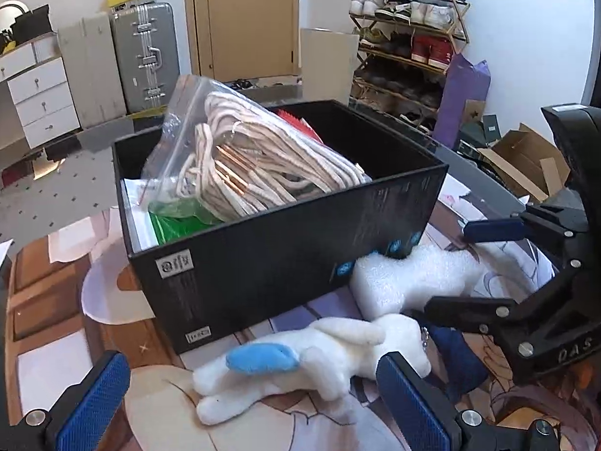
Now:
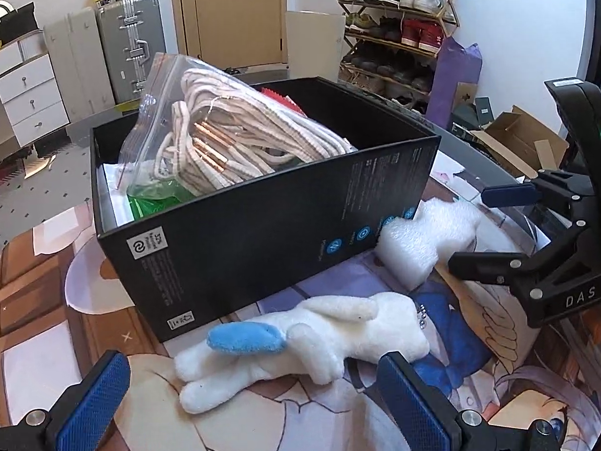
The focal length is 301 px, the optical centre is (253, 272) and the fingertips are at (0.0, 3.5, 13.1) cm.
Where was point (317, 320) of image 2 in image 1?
[328, 341]
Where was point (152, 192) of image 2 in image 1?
[173, 210]
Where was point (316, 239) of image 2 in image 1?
[328, 262]
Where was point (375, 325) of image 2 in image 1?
[382, 349]
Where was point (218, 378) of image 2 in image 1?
[233, 393]
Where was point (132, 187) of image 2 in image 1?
[153, 204]
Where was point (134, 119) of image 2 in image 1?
[156, 137]
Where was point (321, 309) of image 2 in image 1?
[331, 331]
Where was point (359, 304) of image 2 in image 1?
[368, 329]
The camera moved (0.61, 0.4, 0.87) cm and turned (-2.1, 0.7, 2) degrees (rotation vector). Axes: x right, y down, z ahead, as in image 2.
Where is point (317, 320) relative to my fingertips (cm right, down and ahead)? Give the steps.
Match in image 1: (328, 341)
Lens distortion: small
Without the rotation = (328, 341) rotated by (2.1, -0.7, -2) degrees = (326, 327)
Parallax in x = 326 - 317 = 9 px, too small to triangulate
Estimated depth ~ 12.5 cm
Right of the camera ~ 2.8 cm
Down from the camera ~ 2.1 cm
From the fingertips = (right, down, depth) - fingertips = (2.8, 2.1, 12.5) - (0.0, 3.5, 13.1) = (2.8, -1.4, -0.6) cm
If I closed now, would that point be between the fingertips? maybe
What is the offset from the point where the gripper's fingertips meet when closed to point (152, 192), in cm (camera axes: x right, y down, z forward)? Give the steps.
Match in image 1: (173, 210)
Lens distortion: too large to triangulate
Estimated depth ~ 14.2 cm
Right of the camera ~ -5.1 cm
Down from the camera ~ -4.0 cm
From the fingertips = (right, down, depth) - fingertips = (-5.1, -4.0, 14.2) - (0.0, 3.5, 13.1) = (-5.1, -7.5, 1.1) cm
If I closed now, would that point be between the fingertips? no
